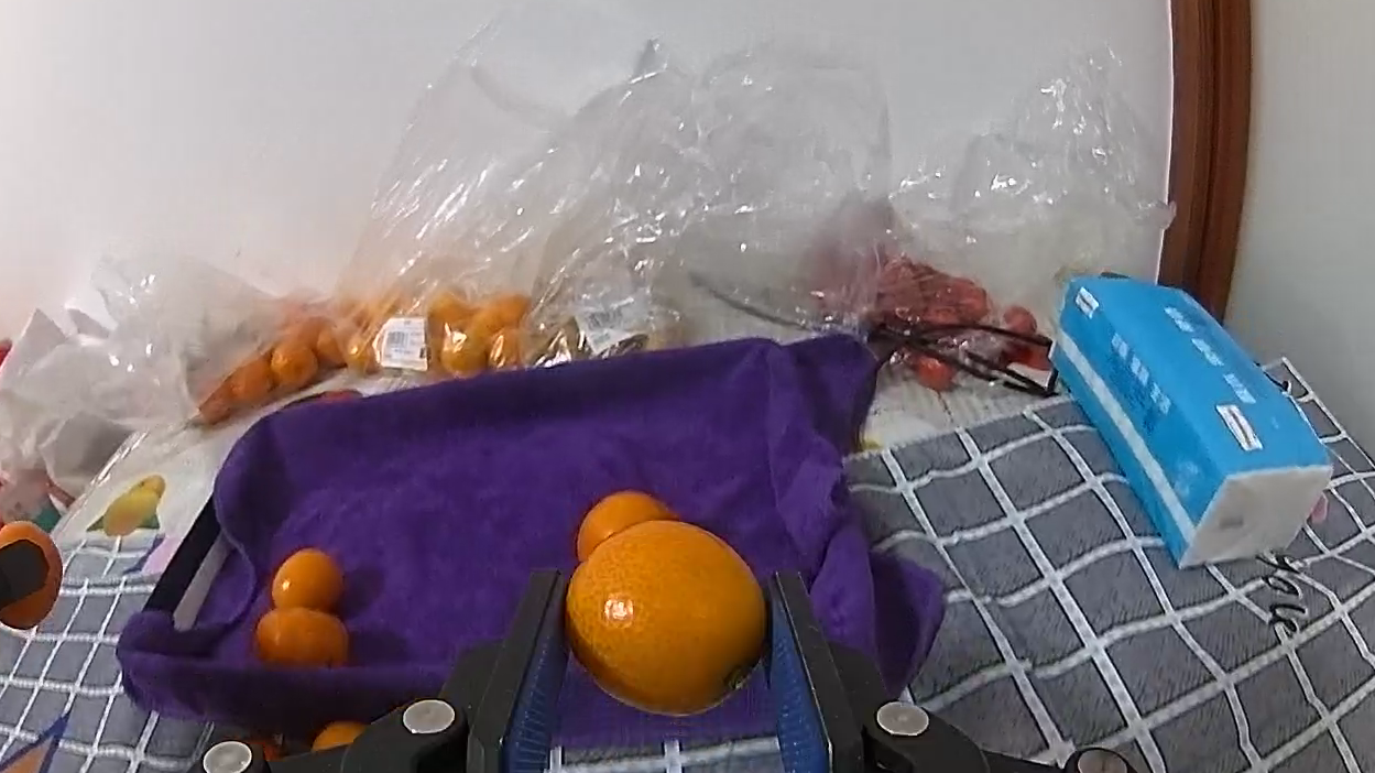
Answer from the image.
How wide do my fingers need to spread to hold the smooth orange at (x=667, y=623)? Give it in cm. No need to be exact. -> Approximately 3 centimeters.
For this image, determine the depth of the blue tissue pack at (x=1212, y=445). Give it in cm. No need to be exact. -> 20 centimeters from the camera.
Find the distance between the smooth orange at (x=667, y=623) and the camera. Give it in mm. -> That's 101 millimeters.
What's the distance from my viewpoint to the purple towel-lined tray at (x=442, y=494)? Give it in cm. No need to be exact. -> The camera is 35 centimeters from the purple towel-lined tray at (x=442, y=494).
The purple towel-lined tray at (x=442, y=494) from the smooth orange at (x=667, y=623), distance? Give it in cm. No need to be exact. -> That's roughly 28 centimeters.
